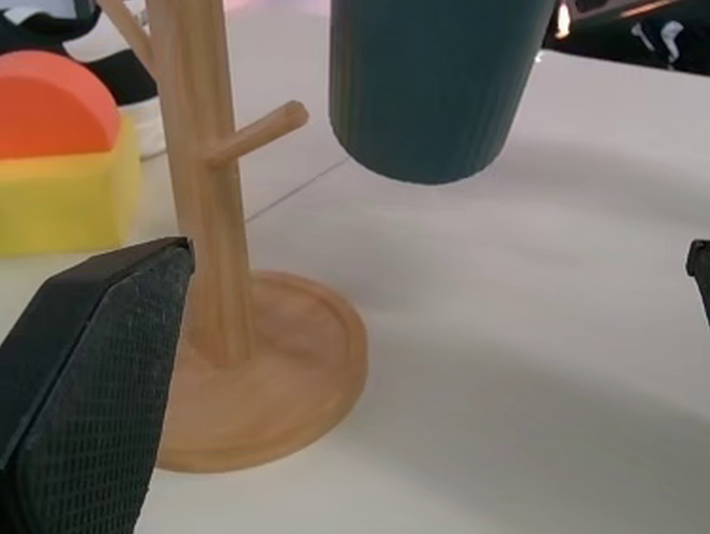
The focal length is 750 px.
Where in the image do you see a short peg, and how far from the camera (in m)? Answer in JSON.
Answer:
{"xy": [254, 133], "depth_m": 0.253}

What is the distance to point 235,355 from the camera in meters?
0.33

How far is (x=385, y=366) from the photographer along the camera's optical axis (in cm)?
34.5

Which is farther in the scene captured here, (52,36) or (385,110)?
(52,36)

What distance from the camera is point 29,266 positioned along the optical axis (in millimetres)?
423

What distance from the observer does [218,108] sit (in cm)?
26.4

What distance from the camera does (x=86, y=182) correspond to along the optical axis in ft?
1.38

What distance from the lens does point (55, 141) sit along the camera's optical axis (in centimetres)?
42.9

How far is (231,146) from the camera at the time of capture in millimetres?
265

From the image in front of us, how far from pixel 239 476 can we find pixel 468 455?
8.9cm

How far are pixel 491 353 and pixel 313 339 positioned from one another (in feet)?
0.27

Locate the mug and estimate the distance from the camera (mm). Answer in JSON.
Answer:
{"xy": [438, 10], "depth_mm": 225}

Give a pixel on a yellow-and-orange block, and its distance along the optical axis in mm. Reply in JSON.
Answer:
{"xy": [38, 160], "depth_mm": 428}

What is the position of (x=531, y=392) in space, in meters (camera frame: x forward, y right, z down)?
(0.327, 0.076, 0.054)

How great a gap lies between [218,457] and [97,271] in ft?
0.74

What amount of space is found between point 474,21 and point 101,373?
188mm

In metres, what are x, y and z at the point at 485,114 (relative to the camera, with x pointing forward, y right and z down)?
(0.265, 0.047, -0.055)

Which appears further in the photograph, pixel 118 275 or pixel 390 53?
pixel 390 53

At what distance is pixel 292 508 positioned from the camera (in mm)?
280

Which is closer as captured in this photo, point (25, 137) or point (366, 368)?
point (366, 368)
